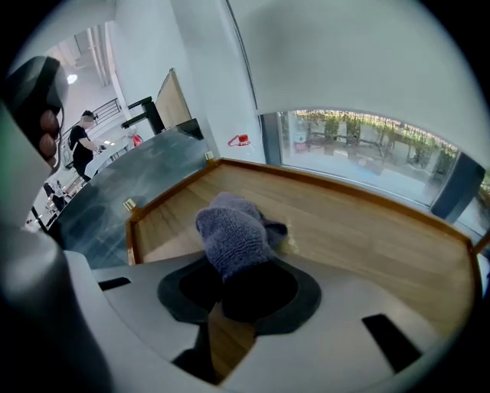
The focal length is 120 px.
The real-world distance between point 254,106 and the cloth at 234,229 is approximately 19.8 in.
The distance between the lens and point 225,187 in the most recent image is 9.2 in.
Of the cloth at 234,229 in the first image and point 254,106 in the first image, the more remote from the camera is point 254,106 in the first image.
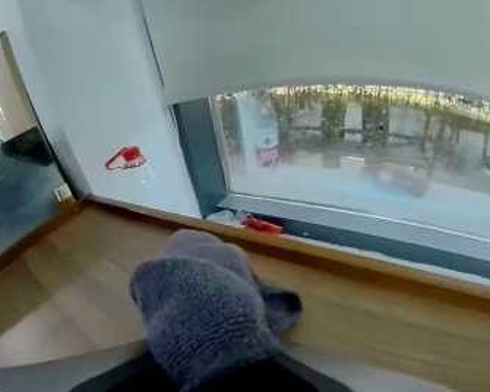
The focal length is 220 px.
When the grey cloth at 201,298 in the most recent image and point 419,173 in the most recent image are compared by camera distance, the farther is point 419,173 in the most recent image.
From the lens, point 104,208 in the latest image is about 10.8 in away.
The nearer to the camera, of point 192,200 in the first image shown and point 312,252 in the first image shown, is point 312,252 in the first image shown.
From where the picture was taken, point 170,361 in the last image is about 2.5 in away.
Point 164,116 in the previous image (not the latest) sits 17.8 in from the camera.
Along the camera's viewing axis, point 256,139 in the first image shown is 19.1 in out.
